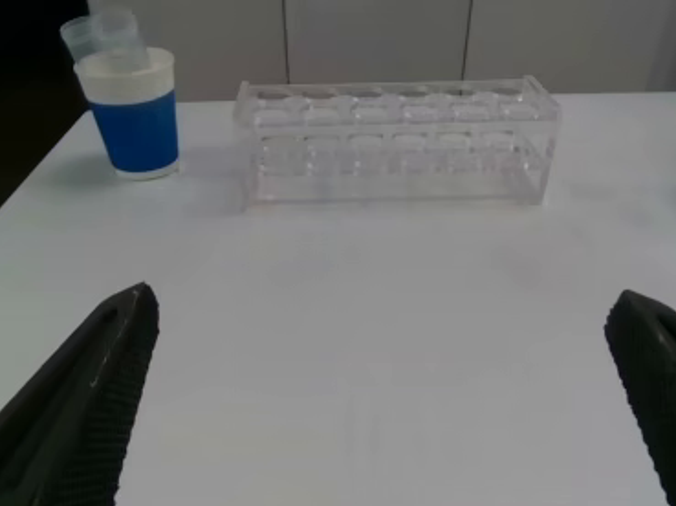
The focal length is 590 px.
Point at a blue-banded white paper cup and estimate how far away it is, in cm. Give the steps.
Position in the image: (130, 98)
Opposite edges: (124, 71), (130, 178)
Size in pixels = sqrt((130 - 124)^2 + (178 - 71)^2) = 107 px
Physical size ≈ 8.7 cm
Depth = focal length * physical size / size in pixels = 590 * 8.7 / 107 = 48.0 cm
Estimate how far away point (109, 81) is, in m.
0.449
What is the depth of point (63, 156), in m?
0.553
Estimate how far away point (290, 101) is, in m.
0.457
